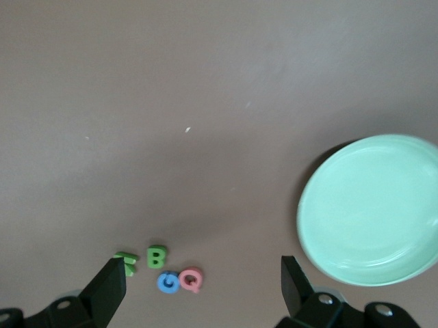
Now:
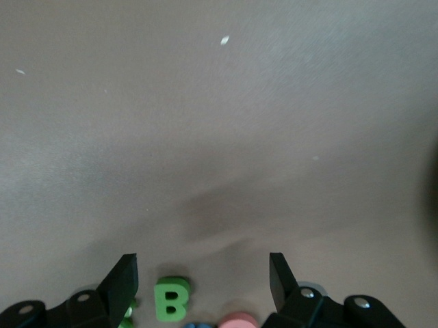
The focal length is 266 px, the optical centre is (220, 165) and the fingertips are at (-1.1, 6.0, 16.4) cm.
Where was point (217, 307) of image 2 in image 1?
[181, 263]
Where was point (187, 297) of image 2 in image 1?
[165, 256]
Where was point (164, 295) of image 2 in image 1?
[152, 254]
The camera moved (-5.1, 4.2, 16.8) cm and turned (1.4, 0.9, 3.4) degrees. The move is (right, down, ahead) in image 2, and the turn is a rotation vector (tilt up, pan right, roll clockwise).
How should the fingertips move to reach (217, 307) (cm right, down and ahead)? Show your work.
Match in image 1: (181, 263)
Lens distortion: small
Corrected for the turn = (181, 263) rotated by (-1.4, -0.9, -3.4) degrees = (182, 273)
Parallax in x = 182 - 217 = -35 px
Pixels from centre = 182 - 220 = -38 px
Depth = (focal length · move right - pixels from centre · move ahead) / parallax = (266 · (-5.1) - (-38) · 16.8) / (-35) = (-1356.6 - (-638.4)) / (-35) = -718.2 / (-35) = 20.5 cm
Right of the camera ≈ -0.3 cm
Down from the camera ≈ 11.1 cm
From the fingertips = (right, down, depth) - fingertips = (-0.3, 11.1, 20.5) - (-1.1, 6.0, 16.4) = (0.8, 5.1, 4.1) cm
Is that point where the fingertips would close? no
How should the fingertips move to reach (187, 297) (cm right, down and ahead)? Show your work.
Match in image 1: (165, 256)
Lens distortion: small
Corrected for the turn = (165, 256) rotated by (-1.4, -0.9, -3.4) degrees = (166, 267)
Parallax in y = 267 - 297 = -30 px
Pixels from centre = 267 - 165 = 102 px
Depth = (focal length · move down - pixels from centre · move ahead) / parallax = (266 · 4.2 - 102 · 16.8) / (-30) = (1117.2 - 1713.6) / (-30) = -596.4 / (-30) = 19.9 cm
Right of the camera = (x - centre x) · depth / focal length = (187 - 220) · 19.9 / 266 = -2.5 cm
Down from the camera = (y - centre y) · depth / focal length = (297 - 165) · 19.9 / 266 = 9.9 cm
From the fingertips = (right, down, depth) - fingertips = (-2.5, 9.9, 19.9) - (-1.1, 6.0, 16.4) = (-1.4, 3.9, 3.5) cm
Is that point where the fingertips would close? no
